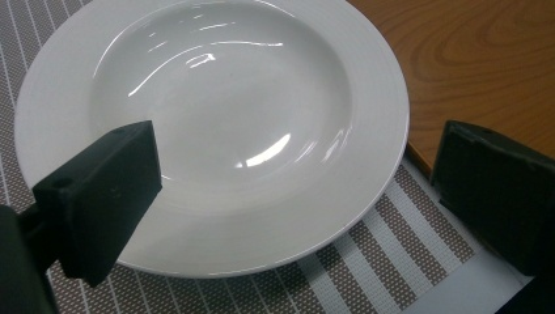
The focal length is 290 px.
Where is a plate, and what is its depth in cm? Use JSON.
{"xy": [216, 123], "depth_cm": 18.1}
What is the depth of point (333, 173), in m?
0.15
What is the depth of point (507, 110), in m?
0.20
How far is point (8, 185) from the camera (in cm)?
15.9
